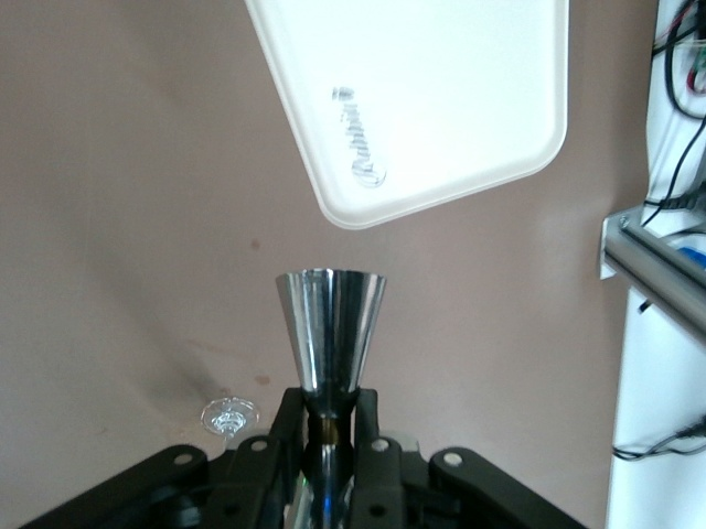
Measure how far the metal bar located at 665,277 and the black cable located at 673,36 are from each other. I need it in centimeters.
approx. 19.9 centimeters
